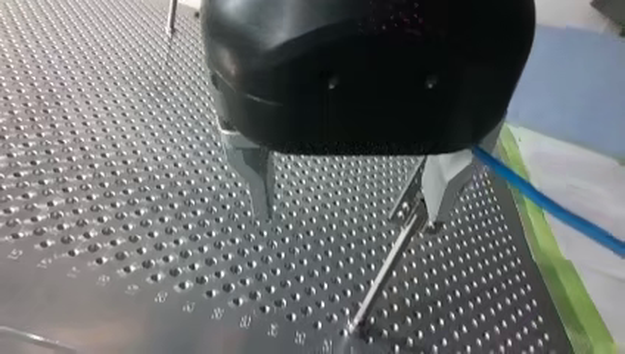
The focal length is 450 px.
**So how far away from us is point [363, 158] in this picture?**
I'd estimate 554 millimetres.

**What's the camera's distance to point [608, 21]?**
Point [608, 21] sits about 1279 millimetres away.

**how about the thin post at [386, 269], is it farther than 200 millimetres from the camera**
yes

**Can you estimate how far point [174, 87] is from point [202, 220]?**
About 252 millimetres, straight-line.

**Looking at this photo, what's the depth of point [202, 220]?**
About 380 millimetres from the camera.

